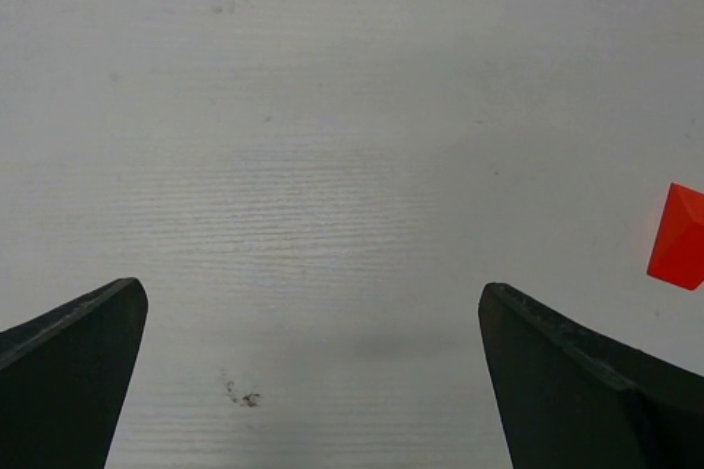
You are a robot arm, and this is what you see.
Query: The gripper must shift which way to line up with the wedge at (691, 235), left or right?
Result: right
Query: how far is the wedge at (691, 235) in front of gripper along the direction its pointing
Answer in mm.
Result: 80
